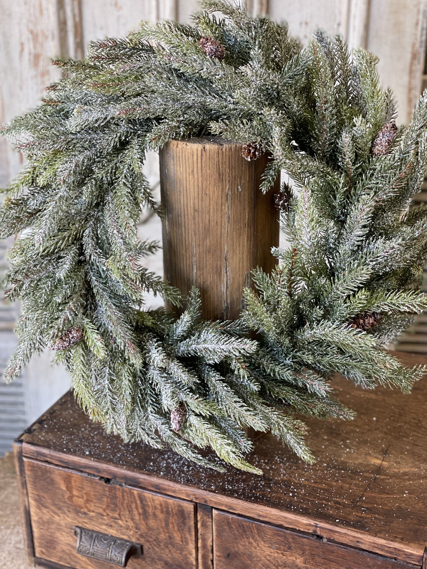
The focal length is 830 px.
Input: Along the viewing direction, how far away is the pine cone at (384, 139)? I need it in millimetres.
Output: 1029 millimetres.
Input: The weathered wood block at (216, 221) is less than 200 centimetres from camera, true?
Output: Yes.
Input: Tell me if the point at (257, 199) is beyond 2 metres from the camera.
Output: No.
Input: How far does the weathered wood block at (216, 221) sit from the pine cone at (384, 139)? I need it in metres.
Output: 0.240 metres.
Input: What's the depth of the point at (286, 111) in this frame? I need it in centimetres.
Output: 106.5 centimetres.
